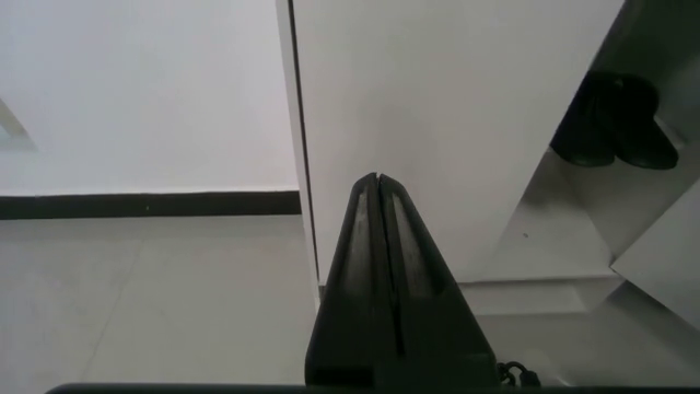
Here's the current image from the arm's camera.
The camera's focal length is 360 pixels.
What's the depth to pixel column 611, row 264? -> Roughly 524 millimetres from the viewpoint.
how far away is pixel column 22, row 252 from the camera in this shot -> It's roughly 692 millimetres from the lens.
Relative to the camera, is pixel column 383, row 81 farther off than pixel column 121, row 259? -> Nope.
